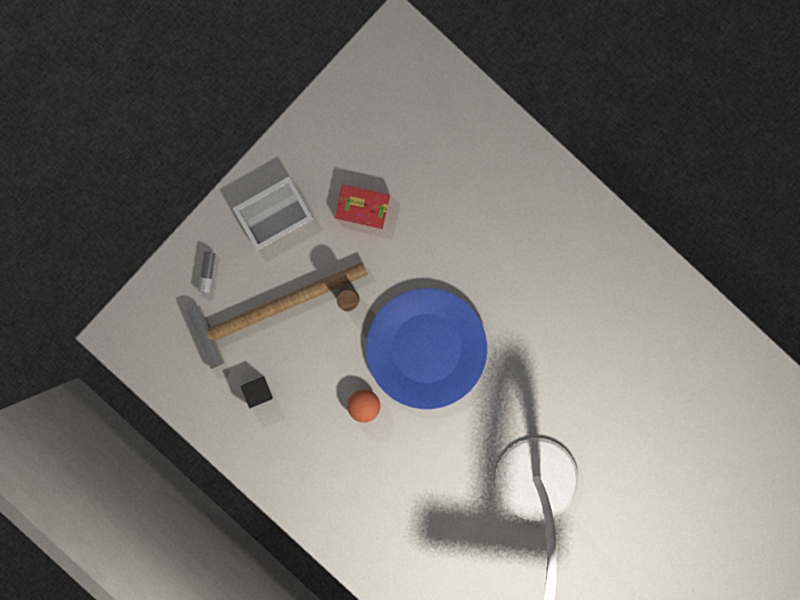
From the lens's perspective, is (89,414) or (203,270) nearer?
(203,270)

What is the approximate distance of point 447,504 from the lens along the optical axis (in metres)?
3.073

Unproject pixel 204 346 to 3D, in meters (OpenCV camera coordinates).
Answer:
(-0.340, 0.081, 3.040)

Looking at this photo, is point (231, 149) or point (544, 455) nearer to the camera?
point (544, 455)

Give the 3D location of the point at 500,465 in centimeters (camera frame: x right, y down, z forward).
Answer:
(17.6, 28.9, 305.3)

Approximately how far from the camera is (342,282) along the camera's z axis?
9.963 feet

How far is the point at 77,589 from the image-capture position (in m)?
3.805

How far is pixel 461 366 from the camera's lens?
3.057 meters

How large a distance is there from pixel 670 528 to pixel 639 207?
0.923 metres

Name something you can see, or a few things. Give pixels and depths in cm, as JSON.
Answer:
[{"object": "ball", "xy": [363, 406], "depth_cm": 300.9}, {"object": "block", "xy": [256, 392], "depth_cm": 302.6}]

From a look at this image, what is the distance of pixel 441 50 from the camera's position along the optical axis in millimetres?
3046

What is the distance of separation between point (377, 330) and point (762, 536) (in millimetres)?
768

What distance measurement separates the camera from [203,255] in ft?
9.994

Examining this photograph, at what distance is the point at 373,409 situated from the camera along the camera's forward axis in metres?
3.015

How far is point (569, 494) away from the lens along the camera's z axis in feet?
10.016

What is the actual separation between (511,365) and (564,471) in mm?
207

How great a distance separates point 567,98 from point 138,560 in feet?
4.736
